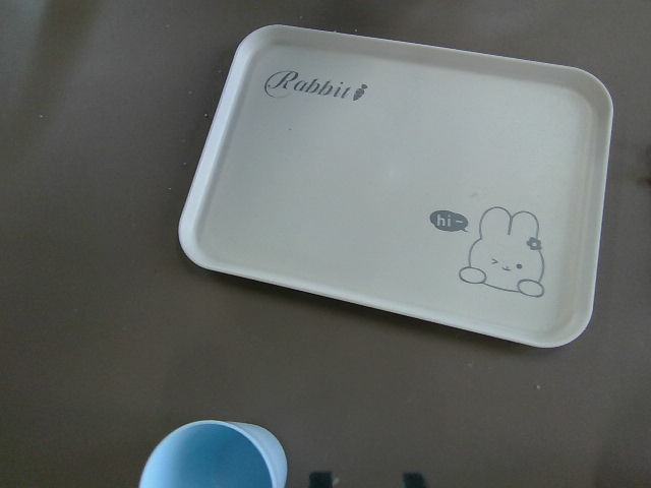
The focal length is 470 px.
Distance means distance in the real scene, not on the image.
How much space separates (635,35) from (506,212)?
0.192 m

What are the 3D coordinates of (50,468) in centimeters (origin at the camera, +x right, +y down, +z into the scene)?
(-20.1, 16.5, 34.1)

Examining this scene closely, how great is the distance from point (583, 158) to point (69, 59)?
456mm

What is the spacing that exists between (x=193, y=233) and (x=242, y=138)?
9.0cm

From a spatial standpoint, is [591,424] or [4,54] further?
[4,54]

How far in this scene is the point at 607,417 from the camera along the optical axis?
0.312m

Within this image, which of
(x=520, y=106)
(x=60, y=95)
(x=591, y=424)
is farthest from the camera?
(x=60, y=95)

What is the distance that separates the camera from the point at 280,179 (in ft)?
1.256

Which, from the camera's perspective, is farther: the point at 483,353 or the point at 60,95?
the point at 60,95

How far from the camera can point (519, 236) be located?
350 mm

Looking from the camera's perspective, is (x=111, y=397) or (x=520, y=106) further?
(x=520, y=106)

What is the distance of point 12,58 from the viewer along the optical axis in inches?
17.56

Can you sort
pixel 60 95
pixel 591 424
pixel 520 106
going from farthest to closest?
pixel 60 95 > pixel 520 106 > pixel 591 424

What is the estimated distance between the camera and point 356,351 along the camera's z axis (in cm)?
34.1

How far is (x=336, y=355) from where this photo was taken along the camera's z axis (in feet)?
1.121

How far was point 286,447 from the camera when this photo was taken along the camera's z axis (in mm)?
328

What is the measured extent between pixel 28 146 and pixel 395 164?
32.3 centimetres

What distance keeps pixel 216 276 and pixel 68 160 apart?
0.175 m

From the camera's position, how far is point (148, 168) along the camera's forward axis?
39.9 cm

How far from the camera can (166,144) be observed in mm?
403

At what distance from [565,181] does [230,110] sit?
0.275 m

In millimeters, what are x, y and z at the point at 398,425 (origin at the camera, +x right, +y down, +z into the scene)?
(49, 126, 325)

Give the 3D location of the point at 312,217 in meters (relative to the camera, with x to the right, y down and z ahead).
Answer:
(-0.011, -0.020, 0.371)
